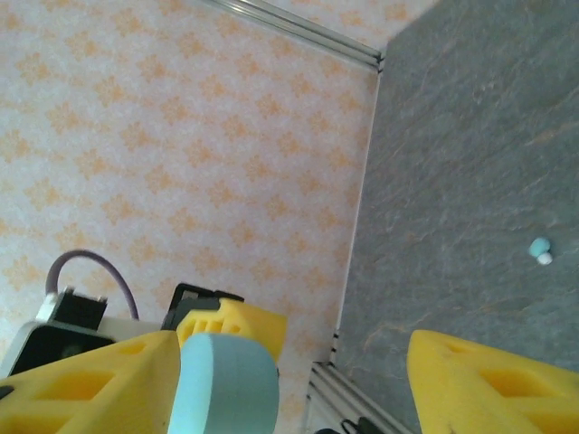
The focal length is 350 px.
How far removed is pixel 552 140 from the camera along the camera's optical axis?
38.6 centimetres

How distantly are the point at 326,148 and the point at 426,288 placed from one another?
1.382 feet

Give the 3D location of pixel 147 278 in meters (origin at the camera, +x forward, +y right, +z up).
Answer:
(0.683, -0.281, -0.126)

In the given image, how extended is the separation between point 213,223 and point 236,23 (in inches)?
17.13

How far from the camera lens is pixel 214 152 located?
0.736 meters

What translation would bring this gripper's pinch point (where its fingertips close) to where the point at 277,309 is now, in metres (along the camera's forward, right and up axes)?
(0.678, -0.035, -0.174)

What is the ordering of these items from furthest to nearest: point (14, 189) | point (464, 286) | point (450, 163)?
point (14, 189), point (450, 163), point (464, 286)

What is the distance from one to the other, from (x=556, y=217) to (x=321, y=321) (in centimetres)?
54.6

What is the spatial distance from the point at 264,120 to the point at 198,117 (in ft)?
0.462

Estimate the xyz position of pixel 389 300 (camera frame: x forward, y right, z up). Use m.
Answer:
(0.591, 0.161, -0.145)

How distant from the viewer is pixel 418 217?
0.567 m

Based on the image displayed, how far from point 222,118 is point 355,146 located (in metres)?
0.322

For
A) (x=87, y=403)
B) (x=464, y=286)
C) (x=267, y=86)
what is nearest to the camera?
(x=87, y=403)

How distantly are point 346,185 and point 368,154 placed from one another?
107 mm

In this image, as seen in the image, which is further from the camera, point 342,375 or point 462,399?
point 342,375

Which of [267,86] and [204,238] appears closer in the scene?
[204,238]

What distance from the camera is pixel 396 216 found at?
620mm

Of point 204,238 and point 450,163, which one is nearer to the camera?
point 450,163

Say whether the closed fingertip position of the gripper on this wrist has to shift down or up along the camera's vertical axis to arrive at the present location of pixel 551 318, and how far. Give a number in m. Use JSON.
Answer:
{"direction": "down", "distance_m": 0.069}

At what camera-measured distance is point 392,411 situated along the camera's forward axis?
530 mm

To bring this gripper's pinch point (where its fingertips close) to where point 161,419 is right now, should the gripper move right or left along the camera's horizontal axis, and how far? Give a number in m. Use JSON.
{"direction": "left", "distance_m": 0.031}

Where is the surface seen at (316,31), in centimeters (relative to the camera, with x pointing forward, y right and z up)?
(79.7, 5.2, 41.5)

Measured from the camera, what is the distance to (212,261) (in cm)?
72.7

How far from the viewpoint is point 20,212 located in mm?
614

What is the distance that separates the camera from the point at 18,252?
0.612 meters

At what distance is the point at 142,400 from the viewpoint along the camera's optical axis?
0.234 feet

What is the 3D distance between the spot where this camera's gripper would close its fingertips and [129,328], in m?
0.146
